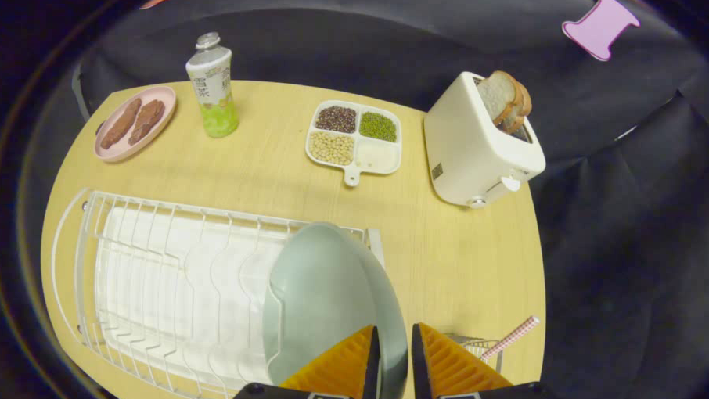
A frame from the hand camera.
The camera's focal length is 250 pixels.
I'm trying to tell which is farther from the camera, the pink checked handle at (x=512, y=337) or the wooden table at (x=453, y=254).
The wooden table.

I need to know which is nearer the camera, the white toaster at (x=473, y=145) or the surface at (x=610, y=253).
The white toaster at (x=473, y=145).

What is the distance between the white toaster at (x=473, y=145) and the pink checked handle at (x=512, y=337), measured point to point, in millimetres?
277 millimetres.

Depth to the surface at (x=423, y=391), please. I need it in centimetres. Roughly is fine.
7 centimetres.

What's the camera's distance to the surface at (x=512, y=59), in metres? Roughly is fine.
0.38 metres.

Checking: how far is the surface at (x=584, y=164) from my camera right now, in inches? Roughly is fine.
23 inches.

